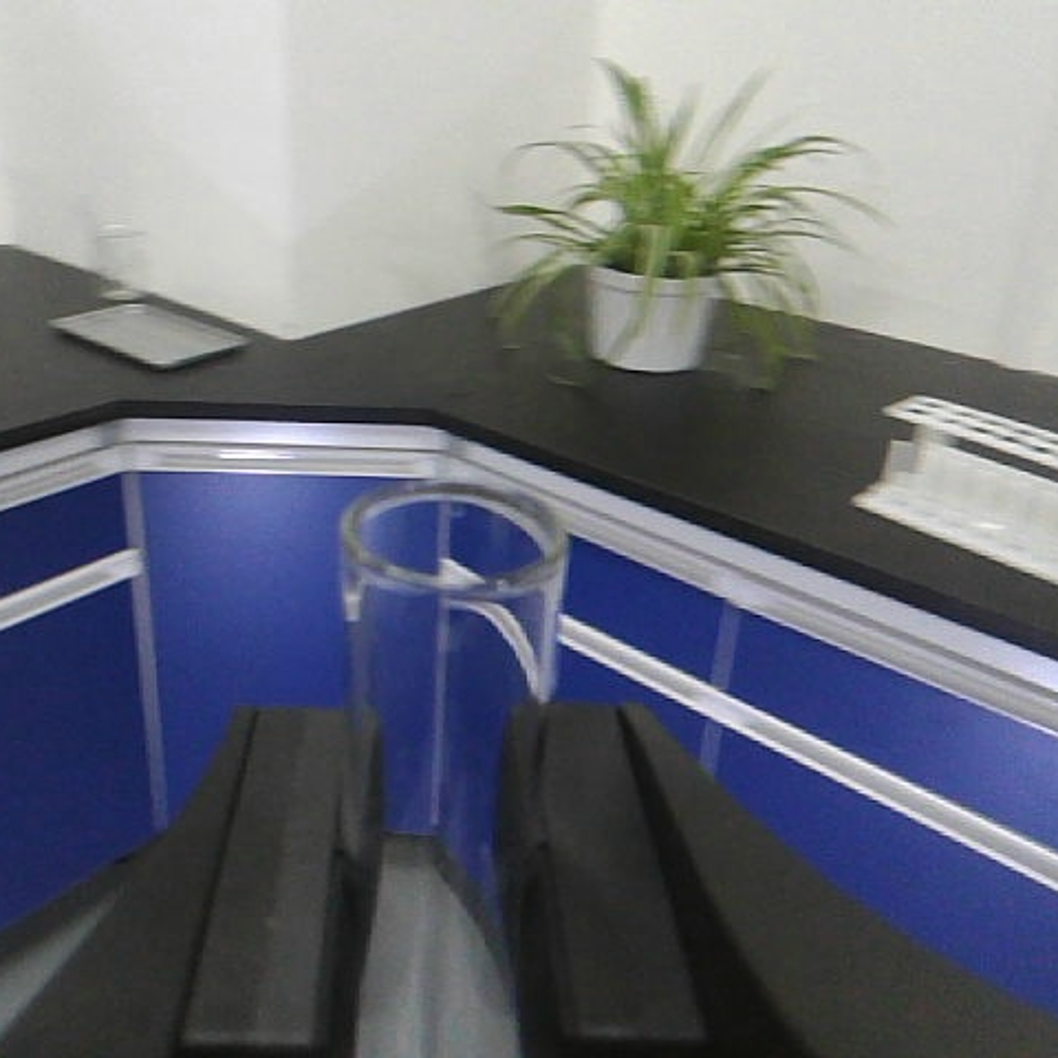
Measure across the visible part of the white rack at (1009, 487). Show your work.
Actual span ≈ 12.8 cm
Opposite edges: (986, 557), (1029, 427)
Apparent span = √((1029 − 986)² + (557 − 427)²) = 137 px
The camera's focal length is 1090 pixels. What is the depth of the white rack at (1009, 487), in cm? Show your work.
Distance from the camera = focal length × actual span ÷ apparent span = 1090 × 12.8 ÷ 137 = 101.8 cm
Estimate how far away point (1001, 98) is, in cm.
143.9
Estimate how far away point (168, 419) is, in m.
1.276
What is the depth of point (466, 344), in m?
1.483
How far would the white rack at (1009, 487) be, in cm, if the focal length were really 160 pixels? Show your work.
Distance from the camera = focal length × actual span ÷ apparent span = 160 × 12.8 ÷ 137 = 14.9 cm
